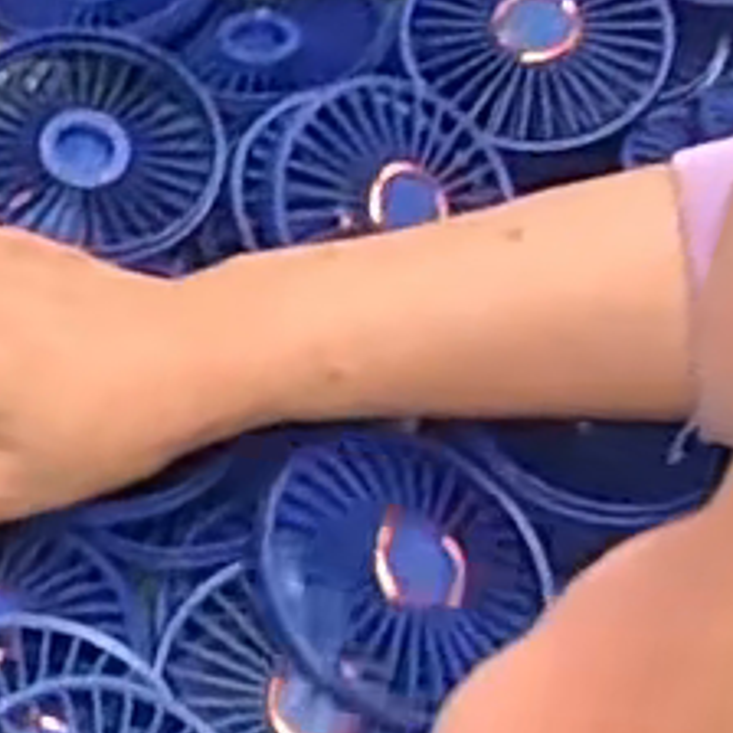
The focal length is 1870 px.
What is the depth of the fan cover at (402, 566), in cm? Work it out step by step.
Endpoints: (290, 450), (494, 654)
Real size ≈ 8.0 cm
Apparent size = √((494 - 290)² + (654 - 450)²) = 288 px
Depth = focal length × real size / apparent size = 1870 × 8.0 / 288 = 51.9 cm
